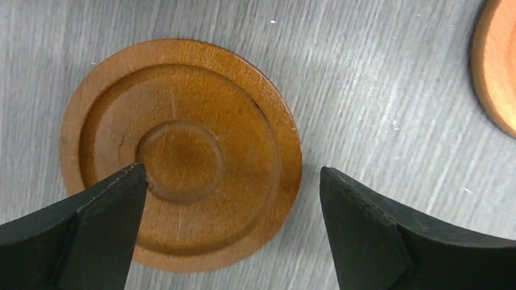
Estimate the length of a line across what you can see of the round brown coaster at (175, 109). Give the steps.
Actual size ~ 10.8 cm
Opposite edges: (98, 65), (269, 239)
Apparent size = sqrt((269 - 98)**2 + (239 - 65)**2) = 244 px
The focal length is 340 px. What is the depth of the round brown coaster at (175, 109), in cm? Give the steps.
Depth = focal length * actual size / apparent size = 340 * 10.8 / 244 = 15.0 cm
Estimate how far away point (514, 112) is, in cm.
14.3
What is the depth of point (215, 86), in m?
0.146
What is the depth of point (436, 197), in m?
0.161
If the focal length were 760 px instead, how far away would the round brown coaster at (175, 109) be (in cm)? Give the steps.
Depth = focal length * actual size / apparent size = 760 * 10.8 / 244 = 33.6 cm
